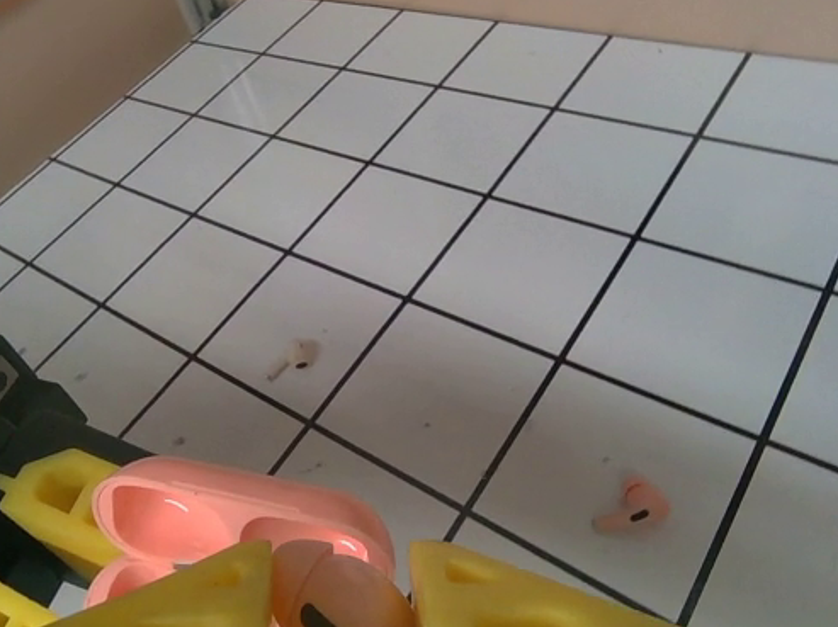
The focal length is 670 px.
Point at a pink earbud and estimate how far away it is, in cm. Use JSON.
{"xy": [337, 612], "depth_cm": 8.8}
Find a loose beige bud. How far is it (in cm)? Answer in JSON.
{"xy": [291, 361], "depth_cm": 40.8}
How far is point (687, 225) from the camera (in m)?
0.40
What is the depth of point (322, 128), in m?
0.55
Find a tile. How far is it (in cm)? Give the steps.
Pixel: (548, 257)
Edge pixels: (458, 243), (592, 297)
Span in pixels = √((592 − 458)² + (297 − 243)²) = 144 px
Real span ≈ 9.0 cm
Depth = focal length × real span / span in pixels = 670 × 9.0 / 144 = 41.9 cm
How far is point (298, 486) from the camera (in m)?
0.12
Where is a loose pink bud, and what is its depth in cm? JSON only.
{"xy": [629, 507], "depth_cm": 30.6}
